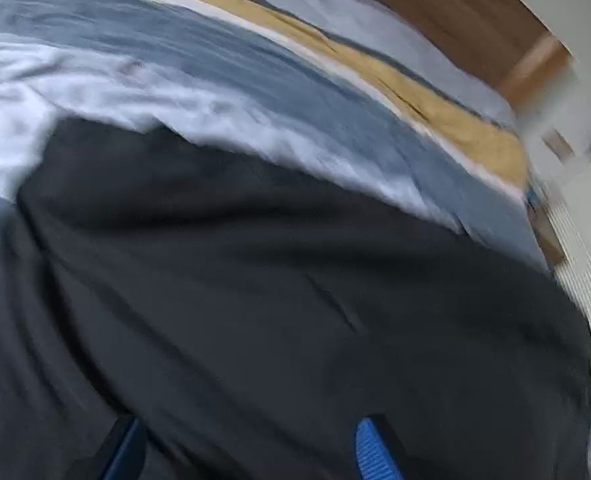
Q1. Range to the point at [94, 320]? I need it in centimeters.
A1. Around 25.5 centimeters

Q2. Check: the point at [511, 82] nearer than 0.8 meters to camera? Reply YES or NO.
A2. NO

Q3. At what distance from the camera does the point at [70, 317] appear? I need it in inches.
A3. Around 9.9 inches

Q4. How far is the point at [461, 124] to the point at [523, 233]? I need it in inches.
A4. Around 13.7 inches

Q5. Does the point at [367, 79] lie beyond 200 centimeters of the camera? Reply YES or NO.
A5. NO

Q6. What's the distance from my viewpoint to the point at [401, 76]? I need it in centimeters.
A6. Around 101.1 centimeters

